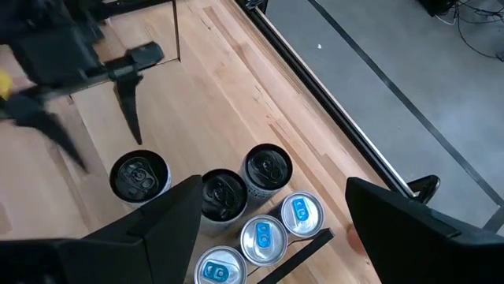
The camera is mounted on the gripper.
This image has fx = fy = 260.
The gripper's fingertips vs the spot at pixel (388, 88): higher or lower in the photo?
The gripper's fingertips are lower in the photo.
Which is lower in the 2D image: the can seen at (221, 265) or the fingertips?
In the 2D image, the can seen at (221, 265) appears lower than the fingertips.
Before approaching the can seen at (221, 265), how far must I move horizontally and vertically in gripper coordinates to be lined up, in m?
Move the gripper 0.046 metres to the left and 0.148 metres down.
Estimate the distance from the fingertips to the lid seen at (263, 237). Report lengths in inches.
It's 7.1 inches.
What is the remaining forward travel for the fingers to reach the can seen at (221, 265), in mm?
98 millimetres forward.
